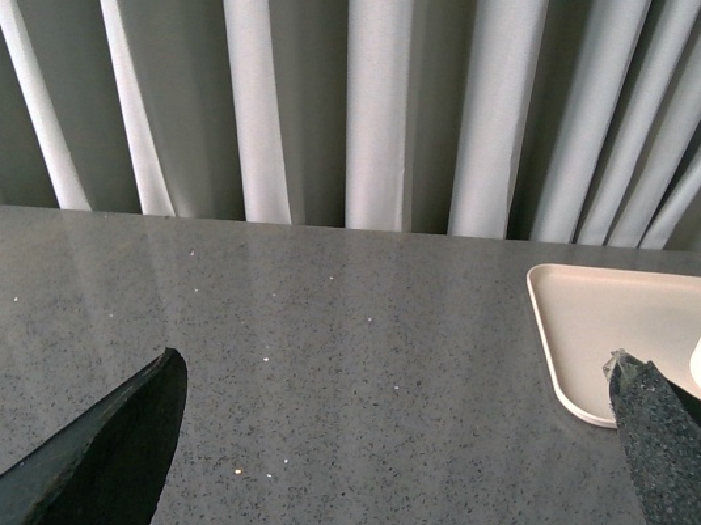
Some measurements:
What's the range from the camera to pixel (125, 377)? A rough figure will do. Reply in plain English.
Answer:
Around 43 cm.
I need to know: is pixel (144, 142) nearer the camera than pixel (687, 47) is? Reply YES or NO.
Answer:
NO
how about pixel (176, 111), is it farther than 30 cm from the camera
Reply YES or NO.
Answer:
YES
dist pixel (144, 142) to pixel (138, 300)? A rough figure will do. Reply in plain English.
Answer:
About 20 cm apart.
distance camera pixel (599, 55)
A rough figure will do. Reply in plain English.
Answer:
51 cm or so.
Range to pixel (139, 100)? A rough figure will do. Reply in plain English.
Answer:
Depth: 57 cm.
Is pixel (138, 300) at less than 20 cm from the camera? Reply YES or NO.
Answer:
NO
